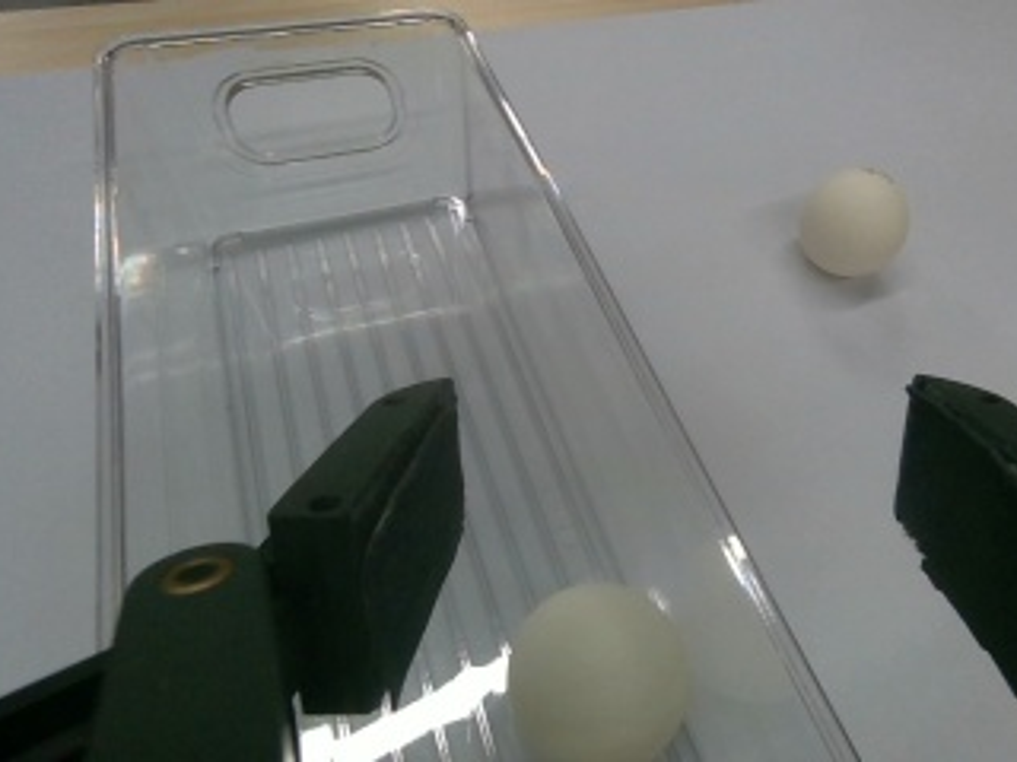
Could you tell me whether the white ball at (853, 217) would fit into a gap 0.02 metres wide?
nope

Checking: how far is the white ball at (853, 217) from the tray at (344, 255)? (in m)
0.180

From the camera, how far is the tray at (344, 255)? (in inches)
9.6

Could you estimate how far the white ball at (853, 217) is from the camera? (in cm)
24.1

